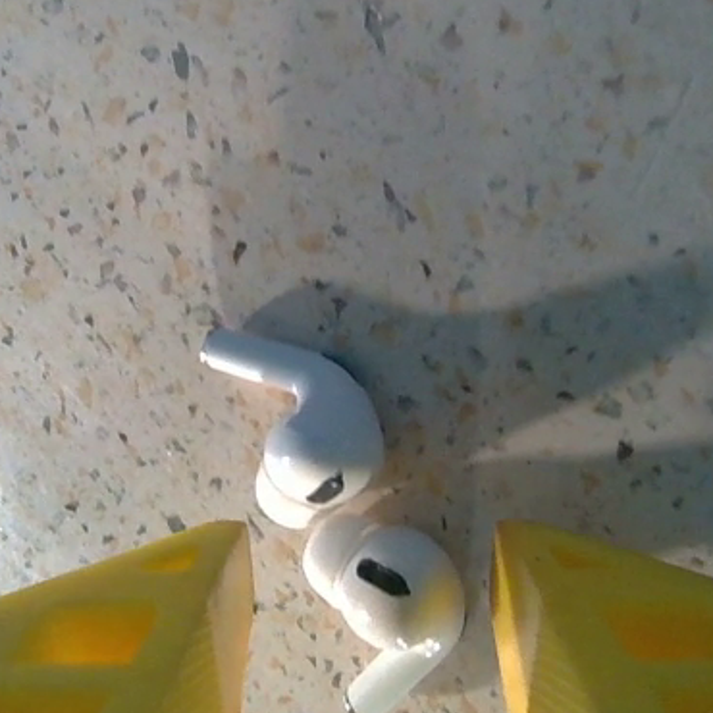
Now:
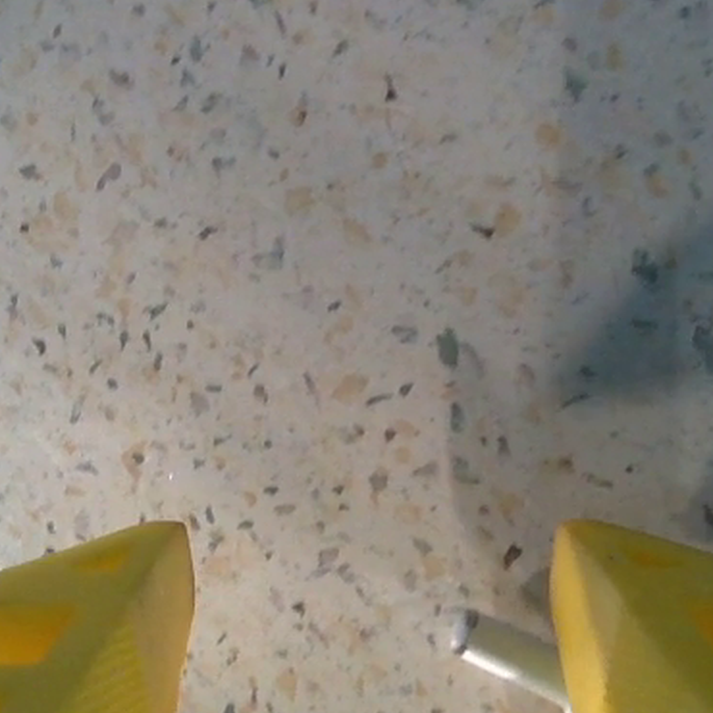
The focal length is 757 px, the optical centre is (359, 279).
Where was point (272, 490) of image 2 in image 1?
[65, 212]
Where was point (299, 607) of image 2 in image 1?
[89, 319]
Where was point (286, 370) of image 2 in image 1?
[69, 102]
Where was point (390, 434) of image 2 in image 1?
[144, 148]
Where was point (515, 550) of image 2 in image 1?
[241, 245]
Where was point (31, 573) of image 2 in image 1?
on the gripper
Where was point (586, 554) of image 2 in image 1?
on the gripper
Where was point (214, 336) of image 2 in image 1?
[20, 79]
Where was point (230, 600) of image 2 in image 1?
[41, 318]
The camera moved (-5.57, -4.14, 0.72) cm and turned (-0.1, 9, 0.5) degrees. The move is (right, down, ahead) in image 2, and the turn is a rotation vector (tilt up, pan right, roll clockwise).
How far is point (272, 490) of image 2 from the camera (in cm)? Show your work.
In image 1: (65, 212)
Lens distortion: small
Without the rotation = (65, 212) rotated by (0.1, -9, -0.5) degrees = (-83, 209)
Shift in x = -83 - 272 = -355 px
Pixels from centre = -83 - 359 = -442 px
Depth = (focal length * move right - pixels from centre * move ahead) / shift = (757 * (-5.57) - (-442) * 0.72) / (-355) = (-4216.49 - (-318.24)) / (-355) = -3898.25 / (-355) = 11.0 cm
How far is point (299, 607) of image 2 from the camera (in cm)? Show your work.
In image 1: (89, 319)
Lens distortion: small
Without the rotation = (89, 319) rotated by (0.1, -9, -0.5) degrees = (-54, 324)
Shift in x = -54 - 299 = -353 px
Pixels from centre = -54 - 359 = -413 px
Depth = (focal length * move right - pixels from centre * move ahead) / shift = (757 * (-5.57) - (-413) * 0.72) / (-353) = (-4216.49 - (-297.36)) / (-353) = -3919.13 / (-353) = 11.1 cm
